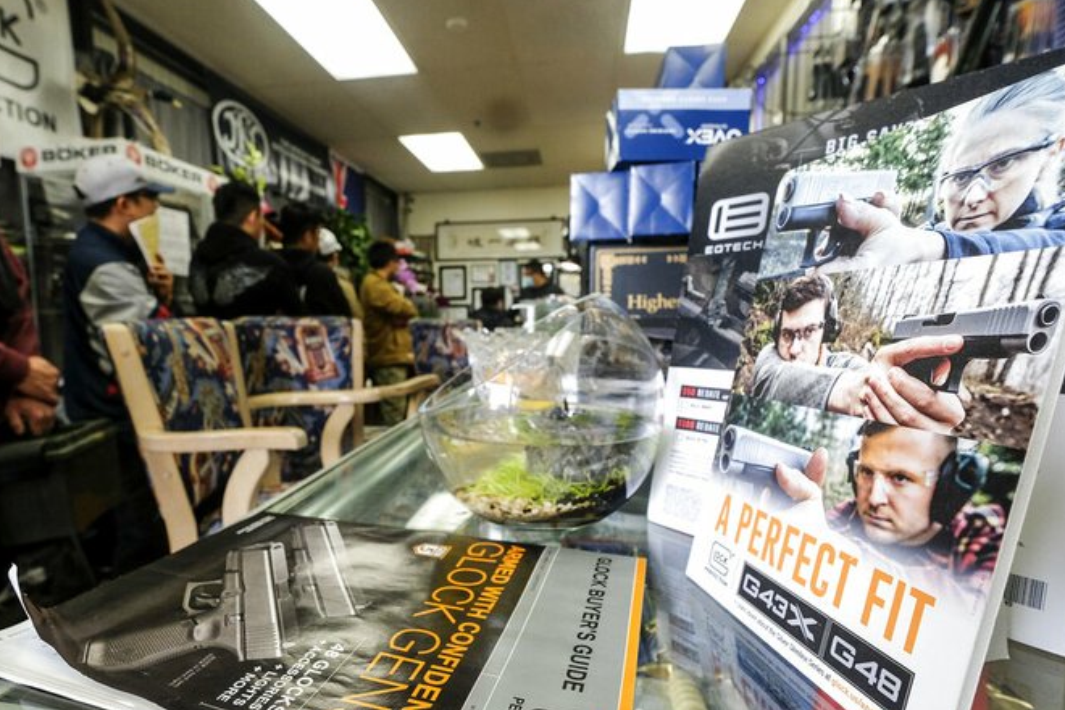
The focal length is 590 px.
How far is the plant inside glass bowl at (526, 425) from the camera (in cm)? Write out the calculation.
Edges: (419, 408), (664, 408)
True span ≈ 25.6 cm
Span in the image = 664 - 419 = 245 px
Distance = focal length * true span / span in the image = 590 * 25.6 / 245 = 61.6 cm
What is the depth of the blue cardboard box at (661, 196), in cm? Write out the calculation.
Edges: (662, 164), (662, 237)
True span ≈ 11.6 cm
Span in the image = 237 - 164 = 73 px
Distance = focal length * true span / span in the image = 590 * 11.6 / 73 = 93.8 cm
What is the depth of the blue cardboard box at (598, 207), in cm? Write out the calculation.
Edges: (598, 172), (598, 242)
True span ≈ 11.7 cm
Span in the image = 242 - 172 = 70 px
Distance = focal length * true span / span in the image = 590 * 11.7 / 70 = 98.6 cm
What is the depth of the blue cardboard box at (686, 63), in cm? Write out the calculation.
Edges: (660, 66), (725, 66)
True span ≈ 12.4 cm
Span in the image = 725 - 660 = 65 px
Distance = focal length * true span / span in the image = 590 * 12.4 / 65 = 112.6 cm
